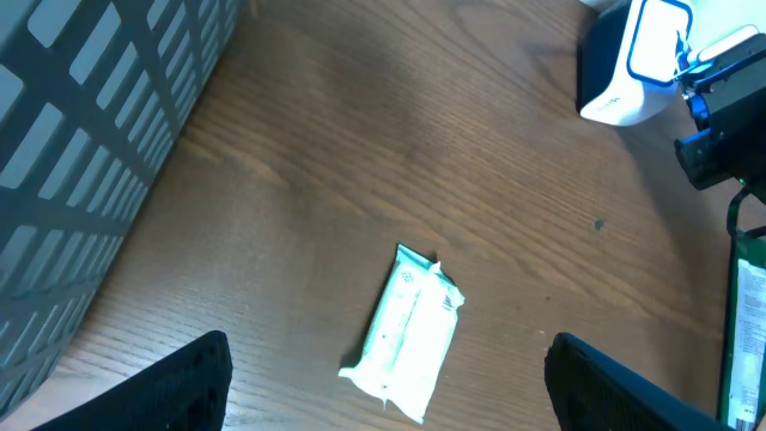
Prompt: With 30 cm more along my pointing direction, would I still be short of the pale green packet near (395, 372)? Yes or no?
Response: No.

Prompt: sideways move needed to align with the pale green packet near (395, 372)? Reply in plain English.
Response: Measured sideways from the fingers, the position of the pale green packet near (395, 372) is 0.9 cm to the right.

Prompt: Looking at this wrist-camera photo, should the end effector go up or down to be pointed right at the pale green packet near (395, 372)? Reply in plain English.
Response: To point right at the pale green packet near (395, 372), the image-frame shift for the gripper is down.

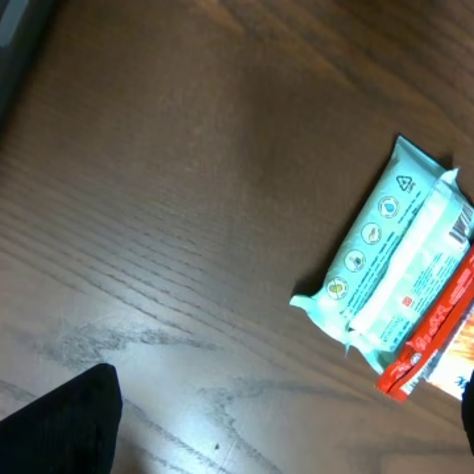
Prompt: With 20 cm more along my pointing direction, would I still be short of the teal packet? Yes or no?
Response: No.

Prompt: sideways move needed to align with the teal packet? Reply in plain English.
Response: Measured sideways from the fingers, the position of the teal packet is 6.9 cm to the right.

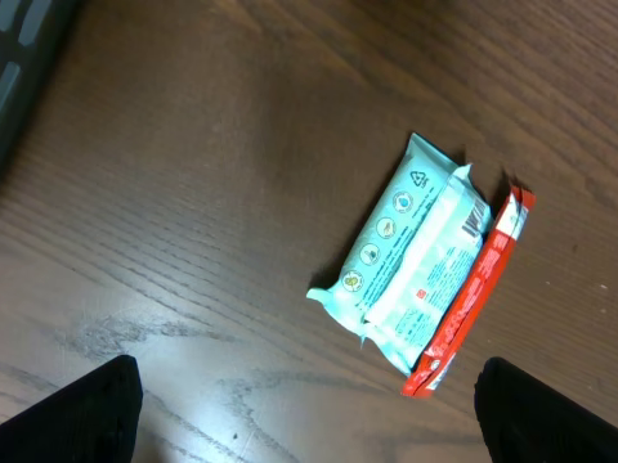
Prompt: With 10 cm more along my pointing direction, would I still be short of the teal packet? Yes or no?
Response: Yes.

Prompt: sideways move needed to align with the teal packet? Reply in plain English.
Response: Measured sideways from the fingers, the position of the teal packet is 6.9 cm to the right.

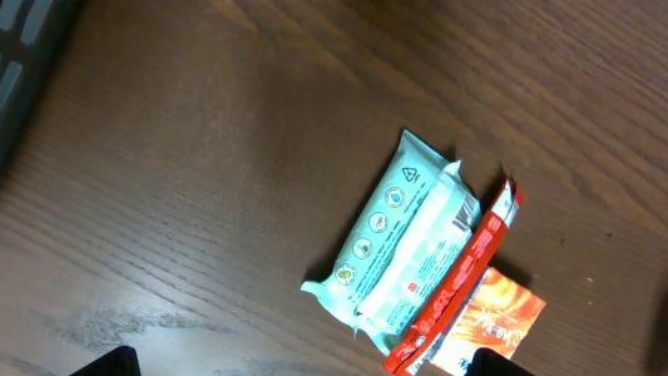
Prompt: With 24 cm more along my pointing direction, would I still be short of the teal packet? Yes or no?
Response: No.

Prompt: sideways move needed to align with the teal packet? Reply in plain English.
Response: Measured sideways from the fingers, the position of the teal packet is 6.9 cm to the right.

